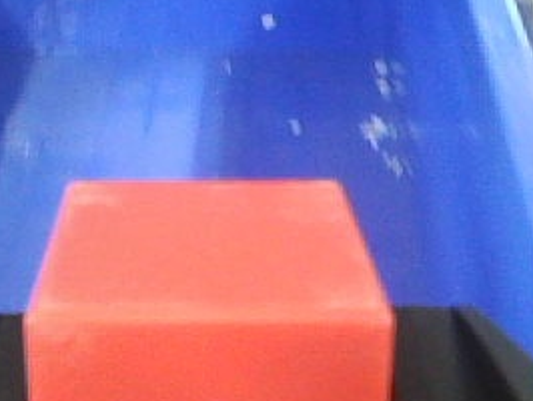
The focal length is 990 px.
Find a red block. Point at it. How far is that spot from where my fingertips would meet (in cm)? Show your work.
Where the fingertips would meet: at (201, 356), depth ≈ 12.0 cm
Red block: at (209, 323), depth ≈ 9.0 cm
Forward = object depth − fingertip depth = 9.0 − 12.0 = -3.0 cm
Right of the fingertips ≈ 0.1 cm
Down from the fingertips ≈ -1.0 cm
Total distance = √(forward² + right² + down²) = √((-3.0)² + 0.1² + (-1.0)²) = 3.2 cm
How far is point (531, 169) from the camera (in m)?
0.321
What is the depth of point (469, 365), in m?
0.100
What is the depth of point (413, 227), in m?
0.523
